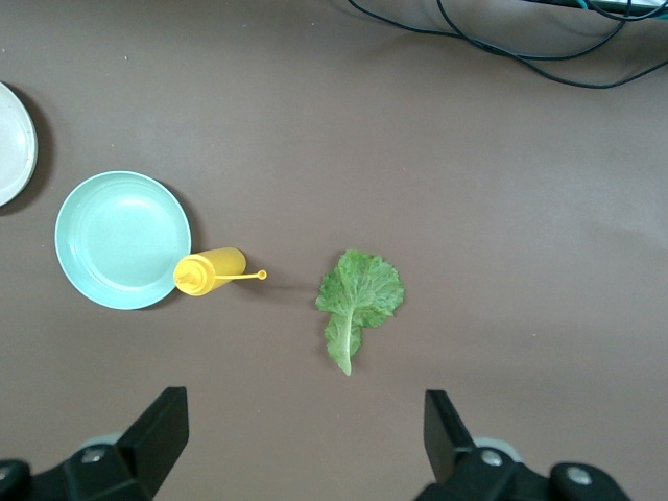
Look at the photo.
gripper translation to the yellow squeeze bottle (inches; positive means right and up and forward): -5, +0, +11
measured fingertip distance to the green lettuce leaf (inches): 16
